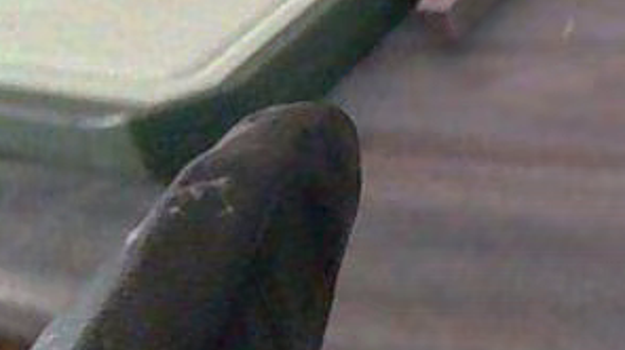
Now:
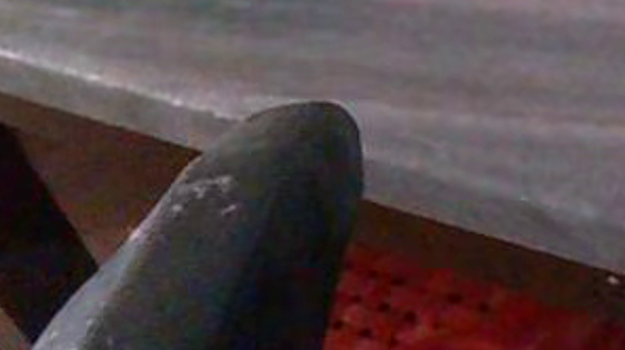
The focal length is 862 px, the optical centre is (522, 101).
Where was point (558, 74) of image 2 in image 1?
[470, 279]
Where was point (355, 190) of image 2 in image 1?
on the gripper
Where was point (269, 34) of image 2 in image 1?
hidden
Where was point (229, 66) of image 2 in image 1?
hidden
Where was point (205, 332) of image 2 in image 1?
on the gripper
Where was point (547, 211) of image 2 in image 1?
out of view
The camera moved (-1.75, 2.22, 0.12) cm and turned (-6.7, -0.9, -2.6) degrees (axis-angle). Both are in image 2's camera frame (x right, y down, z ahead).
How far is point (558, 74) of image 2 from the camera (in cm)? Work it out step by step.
In image 1: (470, 279)
Lens distortion: small
Without the rotation = (470, 279) rotated by (6.7, 0.9, 2.6) degrees = (479, 174)
Parallax in y = 174 - 74 = 100 px
Pixels from centre = 174 - 101 = 73 px
Depth = (focal length · move down - pixels from centre · move ahead) / parallax = (862 · 2.22 - 73 · 0.12) / 100 = (1913.64 - 8.76) / 100 = 1904.88 / 100 = 19.0 cm
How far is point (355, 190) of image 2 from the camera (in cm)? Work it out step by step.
In image 1: it moves with the camera, so can't triangulate
Depth by eye ≈ 10.8 cm
